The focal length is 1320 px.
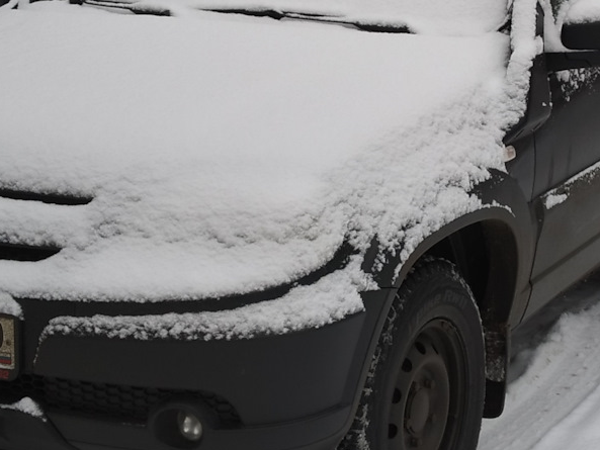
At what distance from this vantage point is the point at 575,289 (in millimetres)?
5682

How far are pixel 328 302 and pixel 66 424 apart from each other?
0.62m

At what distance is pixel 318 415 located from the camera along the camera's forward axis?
291 centimetres

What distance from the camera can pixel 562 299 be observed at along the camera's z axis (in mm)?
5516

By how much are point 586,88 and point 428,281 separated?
1.13m

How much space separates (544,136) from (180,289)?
56.1 inches

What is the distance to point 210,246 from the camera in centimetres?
285

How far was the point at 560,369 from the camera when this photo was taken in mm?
4709

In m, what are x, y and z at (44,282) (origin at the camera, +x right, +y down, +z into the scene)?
(-0.54, 0.12, 2.89)

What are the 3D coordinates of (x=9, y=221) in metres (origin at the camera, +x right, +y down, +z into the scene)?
(-0.64, -0.01, 2.98)

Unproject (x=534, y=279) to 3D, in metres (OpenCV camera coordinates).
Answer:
(0.69, 0.16, 3.87)

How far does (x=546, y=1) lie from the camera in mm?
3812

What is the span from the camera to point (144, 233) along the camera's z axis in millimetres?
2895

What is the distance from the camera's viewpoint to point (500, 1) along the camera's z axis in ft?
12.2

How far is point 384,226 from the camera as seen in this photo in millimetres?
3018
